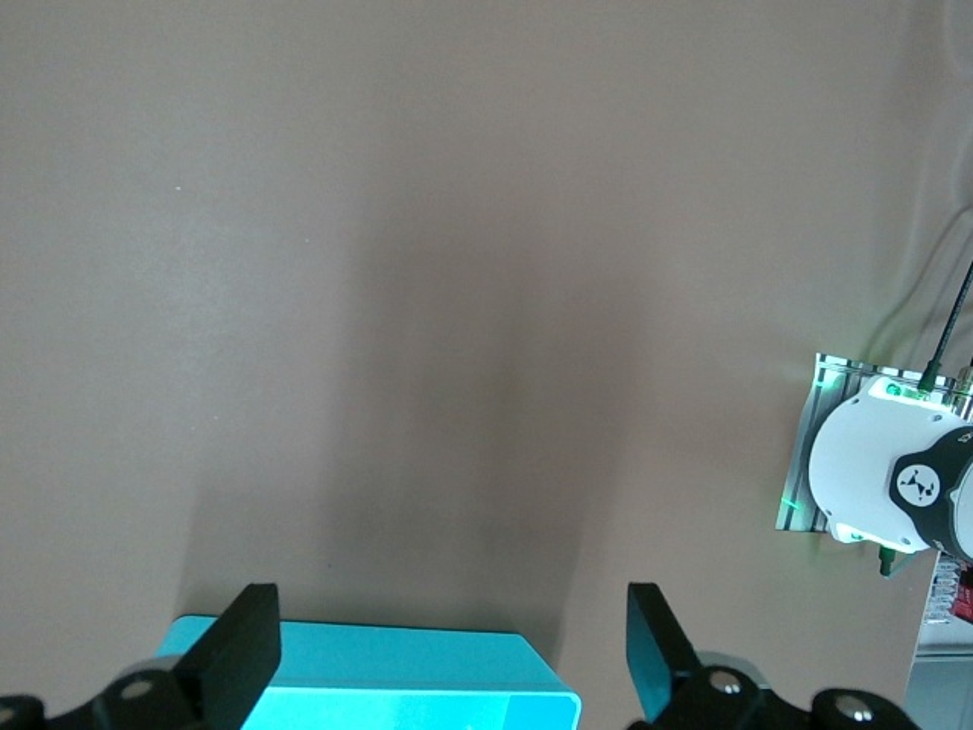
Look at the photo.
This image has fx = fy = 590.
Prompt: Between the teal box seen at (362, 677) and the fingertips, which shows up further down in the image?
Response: the teal box seen at (362, 677)

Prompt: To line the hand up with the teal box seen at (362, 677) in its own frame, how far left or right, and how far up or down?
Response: left by 3.3 in, down by 7.2 in

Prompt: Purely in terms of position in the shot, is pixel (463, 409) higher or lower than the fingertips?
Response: higher

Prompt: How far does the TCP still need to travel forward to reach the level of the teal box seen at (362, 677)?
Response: 9.8 in

